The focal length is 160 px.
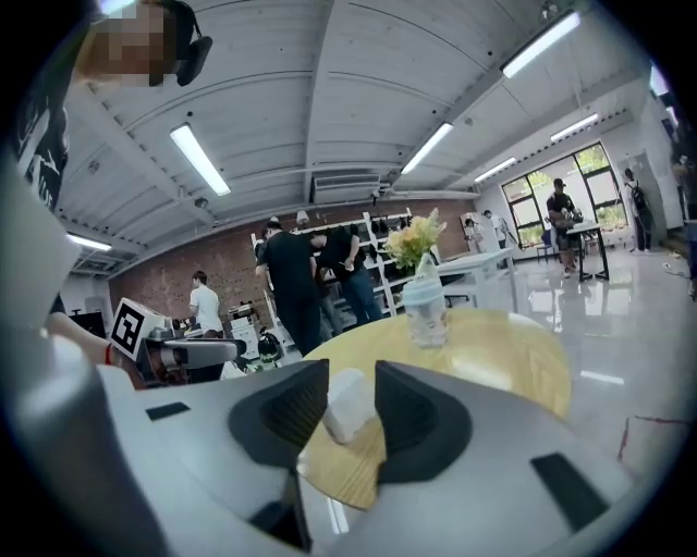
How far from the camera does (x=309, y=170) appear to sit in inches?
86.02

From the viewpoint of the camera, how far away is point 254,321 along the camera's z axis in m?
2.51

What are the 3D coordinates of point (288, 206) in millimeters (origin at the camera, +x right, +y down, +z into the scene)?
(-1327, -1506, 3064)

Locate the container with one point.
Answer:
(350,405)

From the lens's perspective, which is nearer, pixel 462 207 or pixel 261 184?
pixel 261 184

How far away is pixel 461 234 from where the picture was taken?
430.6 centimetres

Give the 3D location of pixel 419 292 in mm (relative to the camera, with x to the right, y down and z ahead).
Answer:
(143, 27, 332)

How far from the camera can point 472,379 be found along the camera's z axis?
0.682ft

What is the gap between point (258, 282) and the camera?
286.9cm

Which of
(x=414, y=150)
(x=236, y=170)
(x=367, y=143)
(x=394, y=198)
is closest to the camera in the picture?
(x=236, y=170)

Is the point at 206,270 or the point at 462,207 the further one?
the point at 462,207

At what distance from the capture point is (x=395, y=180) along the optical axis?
10.469 feet

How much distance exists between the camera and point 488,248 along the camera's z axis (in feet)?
4.45

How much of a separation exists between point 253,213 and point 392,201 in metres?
3.17

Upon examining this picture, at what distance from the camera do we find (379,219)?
2.93 m

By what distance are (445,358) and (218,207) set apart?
151.49 inches

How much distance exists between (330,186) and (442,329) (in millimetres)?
3007

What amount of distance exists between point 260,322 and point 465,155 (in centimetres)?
560.2
